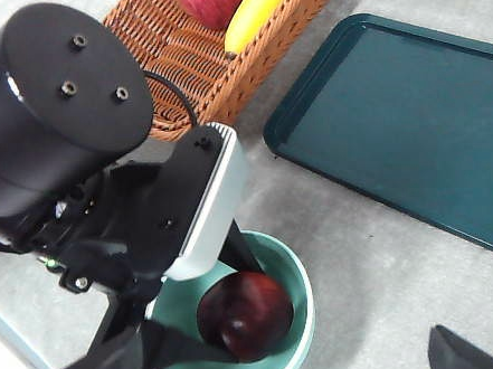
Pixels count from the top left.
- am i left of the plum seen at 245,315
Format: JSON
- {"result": false}
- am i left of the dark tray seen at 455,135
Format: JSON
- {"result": true}
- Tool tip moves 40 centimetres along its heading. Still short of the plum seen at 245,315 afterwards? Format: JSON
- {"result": false}
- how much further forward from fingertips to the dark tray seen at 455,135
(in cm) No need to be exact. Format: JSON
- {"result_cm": 29}
